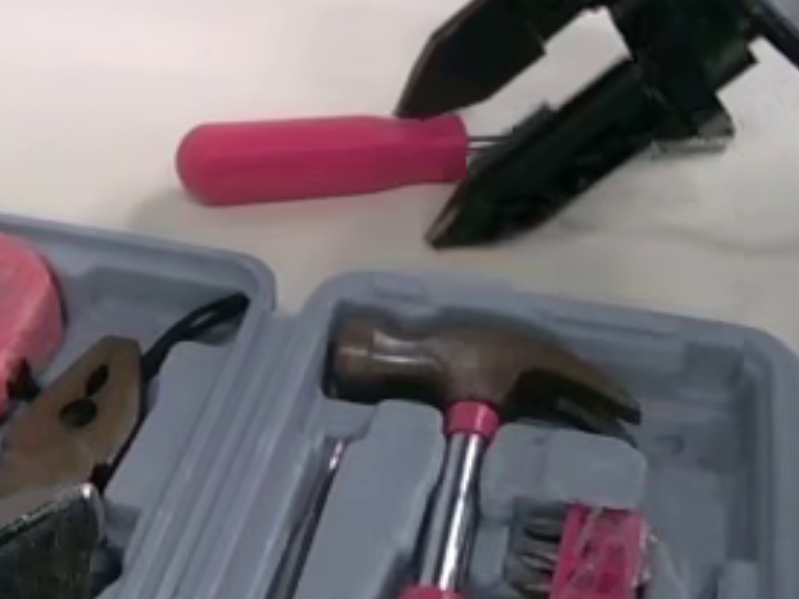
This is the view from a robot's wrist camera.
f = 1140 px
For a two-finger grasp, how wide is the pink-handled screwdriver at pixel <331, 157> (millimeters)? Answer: 22
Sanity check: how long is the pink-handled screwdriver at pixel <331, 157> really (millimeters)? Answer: 89
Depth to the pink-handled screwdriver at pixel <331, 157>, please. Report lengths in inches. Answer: 13.4
